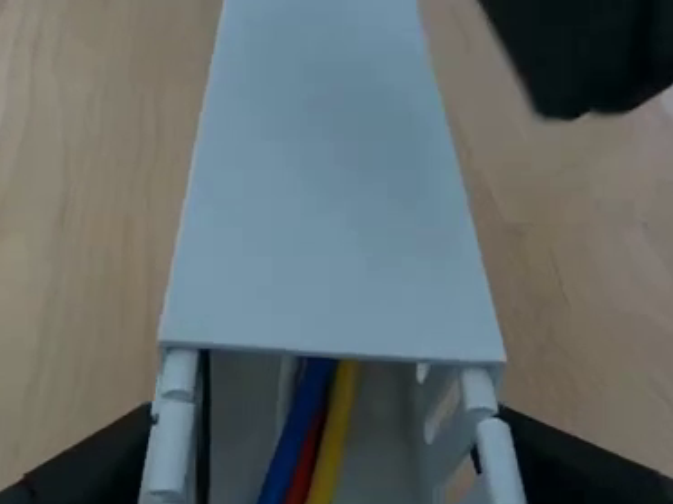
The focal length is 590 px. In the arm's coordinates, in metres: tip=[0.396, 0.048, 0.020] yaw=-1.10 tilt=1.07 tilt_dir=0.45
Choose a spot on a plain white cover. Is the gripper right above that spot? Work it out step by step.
Plain white cover: at (330, 268)
Spot straight below the gripper: (329, 429)
Gap right in the picture ~ -0.002 m
Gap up in the picture ~ 0.013 m
Picture right, in the arm's axes = (cos(yaw), sin(yaw)) = (cos(-1.10), sin(-1.10)) = (0.454, -0.891)
Picture up, in the arm's axes = (-sin(yaw), cos(yaw)) = (0.891, 0.454)
Move = gap right * picture right + gap up * picture up = -0.002 * (0.454, -0.891) + 0.013 * (0.891, 0.454) = (0.011, 0.008) m
Target = tip + move = (0.396, 0.048) + (0.011, 0.008) = (0.407, 0.056) m
Length of the move = sqrt(0.011**2 + 0.008**2) = 0.014 m
Lined up (within 0.02 m)? 0.014 < 0.02, so yes
